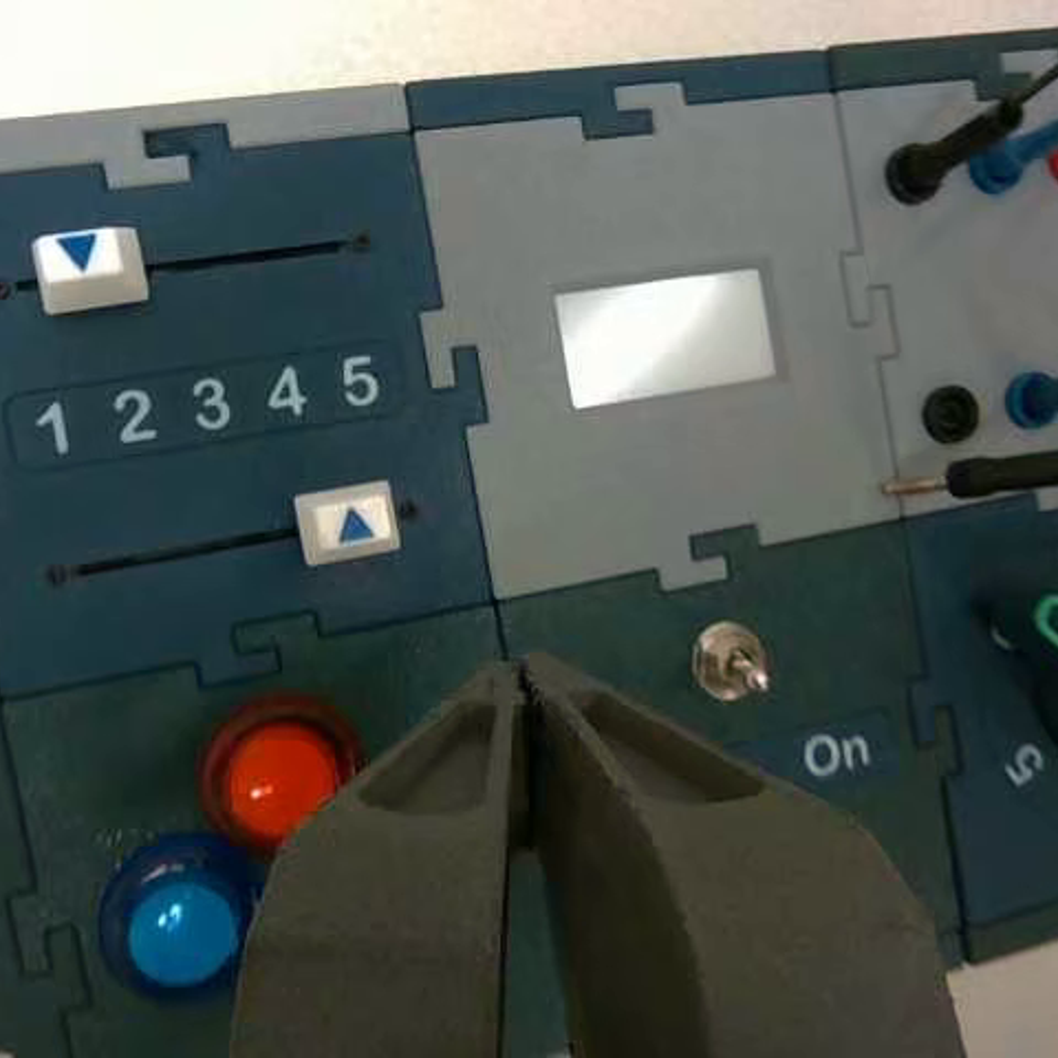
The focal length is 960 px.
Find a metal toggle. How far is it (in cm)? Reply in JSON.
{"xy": [728, 657], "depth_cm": 20.9}
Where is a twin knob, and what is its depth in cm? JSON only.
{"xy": [80, 256], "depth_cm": 16.8}
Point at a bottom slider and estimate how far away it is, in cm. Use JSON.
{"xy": [349, 525], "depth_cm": 17.9}
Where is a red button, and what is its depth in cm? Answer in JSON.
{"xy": [276, 768], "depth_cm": 18.3}
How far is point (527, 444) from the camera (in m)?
0.20
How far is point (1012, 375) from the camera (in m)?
0.22
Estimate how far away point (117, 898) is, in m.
0.18
